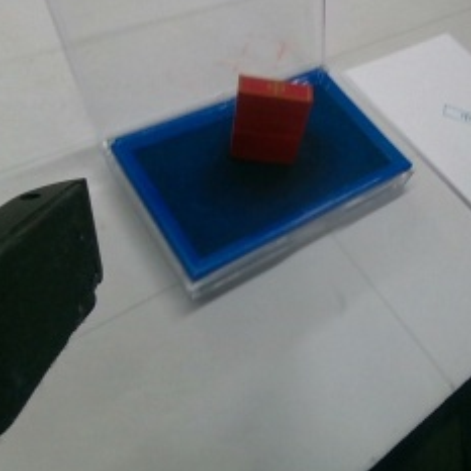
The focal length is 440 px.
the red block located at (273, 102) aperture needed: 31 millimeters
